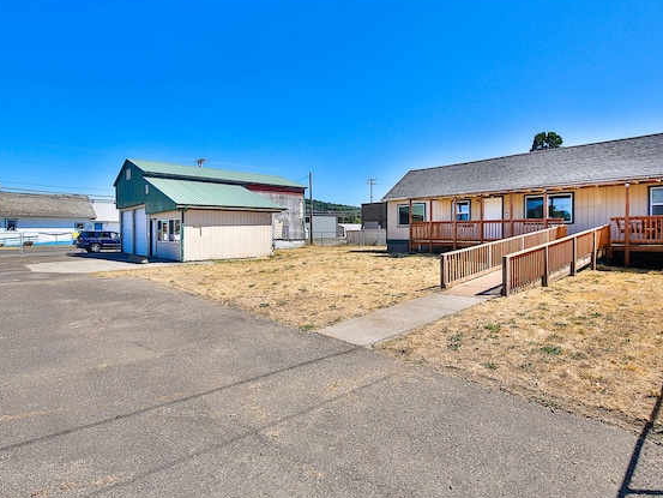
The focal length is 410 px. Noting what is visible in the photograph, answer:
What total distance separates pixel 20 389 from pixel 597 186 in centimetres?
1827

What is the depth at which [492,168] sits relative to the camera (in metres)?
21.6

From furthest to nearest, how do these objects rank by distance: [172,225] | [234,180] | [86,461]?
[234,180]
[172,225]
[86,461]

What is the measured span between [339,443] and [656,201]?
1731cm

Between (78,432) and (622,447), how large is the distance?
443 centimetres

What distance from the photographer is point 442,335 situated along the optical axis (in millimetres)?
6377

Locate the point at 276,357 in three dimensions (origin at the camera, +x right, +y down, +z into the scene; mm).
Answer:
(-750, 1458, 5511)

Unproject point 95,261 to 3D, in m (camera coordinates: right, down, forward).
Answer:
(-12.80, 0.65, 21.74)

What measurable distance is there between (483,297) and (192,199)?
15672 mm

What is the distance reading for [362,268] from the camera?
15558 millimetres

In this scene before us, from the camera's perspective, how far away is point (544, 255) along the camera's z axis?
10.3 metres

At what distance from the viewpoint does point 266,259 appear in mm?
21722

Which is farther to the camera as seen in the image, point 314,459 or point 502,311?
point 502,311

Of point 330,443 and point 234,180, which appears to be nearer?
point 330,443

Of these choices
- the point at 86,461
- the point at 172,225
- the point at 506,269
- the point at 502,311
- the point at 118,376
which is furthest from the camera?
the point at 172,225

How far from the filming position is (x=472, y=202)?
20.9 metres

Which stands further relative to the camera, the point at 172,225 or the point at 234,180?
the point at 234,180

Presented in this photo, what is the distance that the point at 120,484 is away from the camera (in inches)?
108

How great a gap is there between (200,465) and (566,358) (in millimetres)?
4490

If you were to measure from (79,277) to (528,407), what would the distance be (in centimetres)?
1479

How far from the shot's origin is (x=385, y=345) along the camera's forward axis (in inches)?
237

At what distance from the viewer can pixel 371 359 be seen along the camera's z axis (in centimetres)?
541

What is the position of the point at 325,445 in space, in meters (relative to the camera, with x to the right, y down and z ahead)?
(-0.05, 1.58, 3.29)
